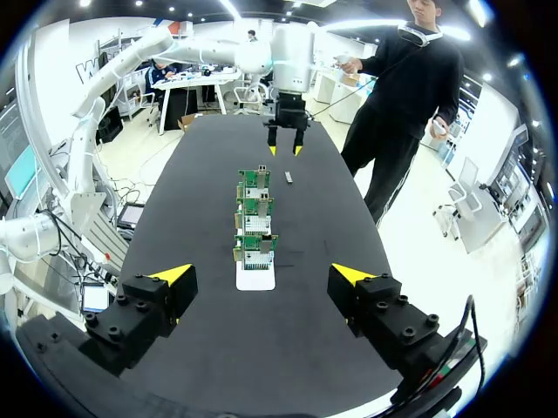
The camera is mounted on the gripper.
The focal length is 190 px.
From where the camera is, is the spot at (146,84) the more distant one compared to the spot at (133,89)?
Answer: no
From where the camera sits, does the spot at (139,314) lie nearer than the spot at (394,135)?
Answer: yes
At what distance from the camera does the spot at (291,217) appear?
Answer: approx. 0.48 meters
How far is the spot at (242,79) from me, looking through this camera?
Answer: approx. 2.16 meters
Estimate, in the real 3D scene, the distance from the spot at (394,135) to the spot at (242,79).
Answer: approx. 2.25 meters
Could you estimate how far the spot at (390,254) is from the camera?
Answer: approx. 1.29 meters
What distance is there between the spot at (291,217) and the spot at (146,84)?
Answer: approx. 3.20 meters
